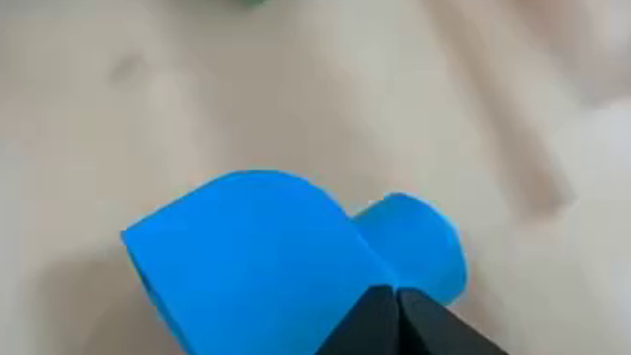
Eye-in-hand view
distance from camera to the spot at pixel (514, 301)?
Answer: 13.9 cm.
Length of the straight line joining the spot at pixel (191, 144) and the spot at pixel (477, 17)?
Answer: 8.7 cm.
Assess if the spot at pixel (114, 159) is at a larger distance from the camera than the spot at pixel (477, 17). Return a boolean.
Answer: False
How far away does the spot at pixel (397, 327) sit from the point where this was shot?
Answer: 8.7 cm.
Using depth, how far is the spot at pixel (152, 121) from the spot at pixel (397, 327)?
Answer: 8.8 cm.
